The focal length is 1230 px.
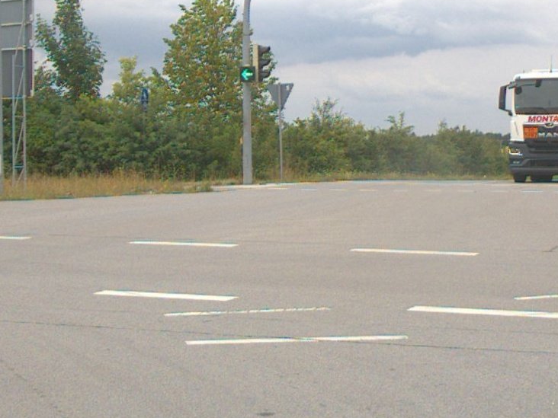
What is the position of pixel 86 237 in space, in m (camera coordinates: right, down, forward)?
(-2.46, 0.34, 15.87)

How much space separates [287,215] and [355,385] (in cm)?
1188

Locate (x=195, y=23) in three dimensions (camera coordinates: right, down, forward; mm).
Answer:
(-2475, -5258, 36251)

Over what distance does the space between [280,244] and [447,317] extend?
5.52 metres

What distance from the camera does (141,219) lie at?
18259 mm

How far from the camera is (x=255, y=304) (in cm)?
999

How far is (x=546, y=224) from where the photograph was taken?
16829 mm

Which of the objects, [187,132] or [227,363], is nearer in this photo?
[227,363]

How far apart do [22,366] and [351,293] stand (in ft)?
11.9

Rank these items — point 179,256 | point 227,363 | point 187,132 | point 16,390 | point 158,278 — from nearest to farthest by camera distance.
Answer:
point 16,390 < point 227,363 < point 158,278 < point 179,256 < point 187,132

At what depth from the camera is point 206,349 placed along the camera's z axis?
8158 mm

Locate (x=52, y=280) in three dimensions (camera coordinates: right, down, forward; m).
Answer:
(-2.13, 0.63, 11.66)

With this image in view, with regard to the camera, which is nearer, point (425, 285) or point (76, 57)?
point (425, 285)

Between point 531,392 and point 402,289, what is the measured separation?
4.01 m

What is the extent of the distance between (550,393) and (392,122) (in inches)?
1801

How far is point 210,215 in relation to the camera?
19.0 metres

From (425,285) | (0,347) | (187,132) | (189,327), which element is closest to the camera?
(0,347)

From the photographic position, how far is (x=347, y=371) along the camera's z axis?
743cm

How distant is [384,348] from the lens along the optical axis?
8.07 metres

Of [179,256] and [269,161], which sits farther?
[269,161]

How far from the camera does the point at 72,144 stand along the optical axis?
110 ft

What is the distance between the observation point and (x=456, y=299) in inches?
399

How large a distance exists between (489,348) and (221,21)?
29.5m
